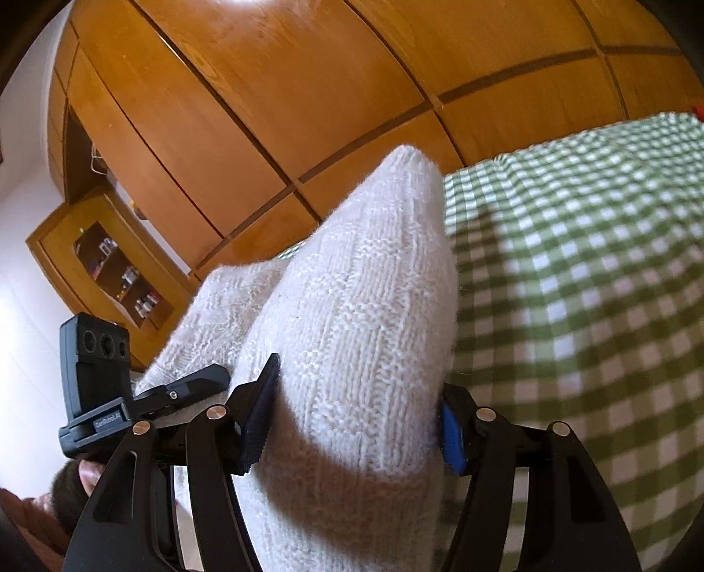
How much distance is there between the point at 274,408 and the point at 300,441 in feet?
0.057

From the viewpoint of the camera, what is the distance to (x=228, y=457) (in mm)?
63

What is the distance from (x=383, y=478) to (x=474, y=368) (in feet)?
0.389

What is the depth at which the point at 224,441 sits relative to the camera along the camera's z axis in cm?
6.8

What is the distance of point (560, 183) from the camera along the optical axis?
23.8cm

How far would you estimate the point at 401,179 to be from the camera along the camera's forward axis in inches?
6.68

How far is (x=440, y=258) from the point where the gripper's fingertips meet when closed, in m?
0.071

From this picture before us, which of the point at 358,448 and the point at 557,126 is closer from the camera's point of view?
the point at 358,448

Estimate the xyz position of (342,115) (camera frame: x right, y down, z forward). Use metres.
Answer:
(-0.019, -0.363, 0.464)

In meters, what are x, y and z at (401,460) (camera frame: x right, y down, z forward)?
(0.017, 0.059, 0.082)

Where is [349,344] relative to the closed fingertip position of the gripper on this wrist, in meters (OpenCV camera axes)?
(-0.002, -0.017, -0.024)

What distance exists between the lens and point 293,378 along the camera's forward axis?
0.335 feet

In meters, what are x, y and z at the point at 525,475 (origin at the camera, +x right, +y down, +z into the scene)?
(0.087, 0.091, 0.093)

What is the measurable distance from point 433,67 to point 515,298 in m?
0.430

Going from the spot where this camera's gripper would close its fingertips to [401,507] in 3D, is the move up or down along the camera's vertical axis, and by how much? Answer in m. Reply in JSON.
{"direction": "down", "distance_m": 0.042}

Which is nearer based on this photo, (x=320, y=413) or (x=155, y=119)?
(x=320, y=413)

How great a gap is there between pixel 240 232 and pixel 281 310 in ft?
2.575

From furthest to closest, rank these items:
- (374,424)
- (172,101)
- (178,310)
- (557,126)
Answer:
1. (178,310)
2. (172,101)
3. (557,126)
4. (374,424)

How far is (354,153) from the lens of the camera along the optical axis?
52.2cm

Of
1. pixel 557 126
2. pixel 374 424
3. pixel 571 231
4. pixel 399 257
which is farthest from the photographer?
pixel 557 126

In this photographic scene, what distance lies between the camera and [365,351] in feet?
0.337

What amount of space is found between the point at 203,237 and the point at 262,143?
0.494 m

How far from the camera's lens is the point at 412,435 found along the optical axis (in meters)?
0.087

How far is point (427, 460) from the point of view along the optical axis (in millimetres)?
86

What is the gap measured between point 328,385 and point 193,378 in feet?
0.400

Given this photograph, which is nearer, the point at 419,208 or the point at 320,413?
the point at 320,413

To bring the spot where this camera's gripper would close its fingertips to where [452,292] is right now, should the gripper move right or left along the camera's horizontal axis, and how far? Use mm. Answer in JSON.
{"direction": "right", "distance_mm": 49}
